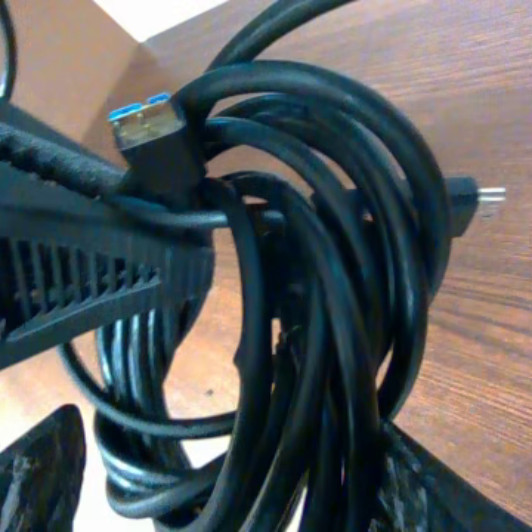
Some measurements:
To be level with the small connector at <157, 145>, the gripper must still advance 36 millimetres.
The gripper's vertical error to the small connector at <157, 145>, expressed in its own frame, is 51 millimetres up.
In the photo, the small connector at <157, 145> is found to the left of the gripper.
